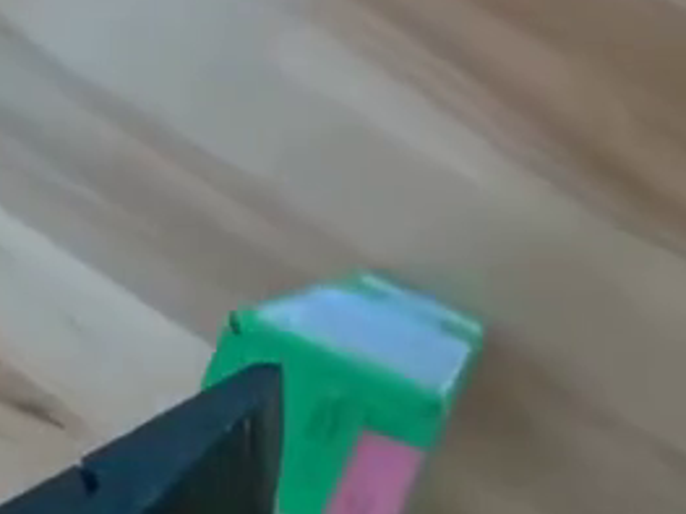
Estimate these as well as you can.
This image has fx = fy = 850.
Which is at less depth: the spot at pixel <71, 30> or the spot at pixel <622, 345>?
the spot at pixel <622, 345>

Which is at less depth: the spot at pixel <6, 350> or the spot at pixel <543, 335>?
the spot at pixel <543, 335>

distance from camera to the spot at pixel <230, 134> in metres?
0.274 m

